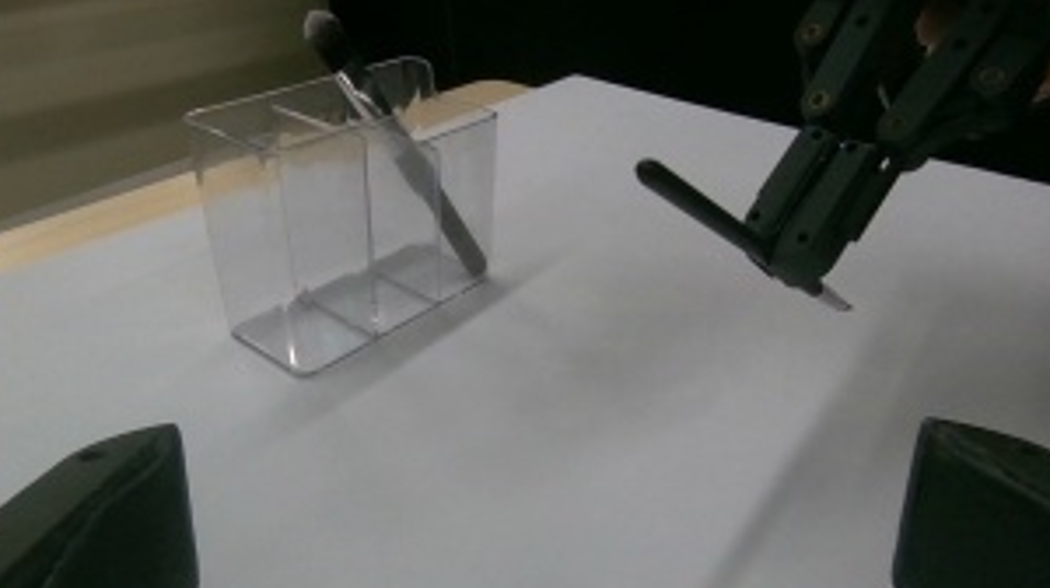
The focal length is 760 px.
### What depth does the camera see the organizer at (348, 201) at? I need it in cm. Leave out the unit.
30.0

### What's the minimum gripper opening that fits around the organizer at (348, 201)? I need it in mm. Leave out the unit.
131

